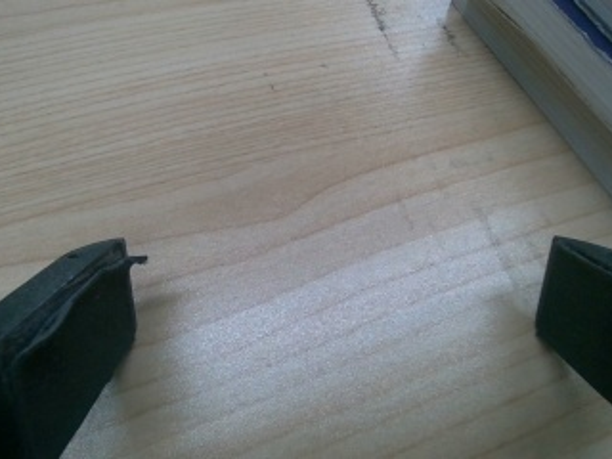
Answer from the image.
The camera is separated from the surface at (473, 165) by 11.7 centimeters.
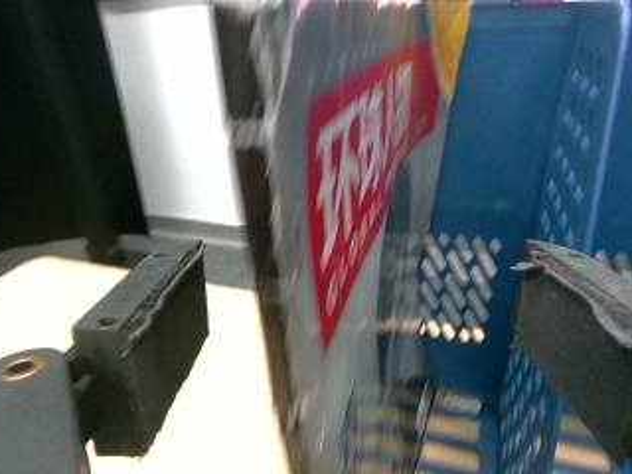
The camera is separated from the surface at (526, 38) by 21.5 centimeters.
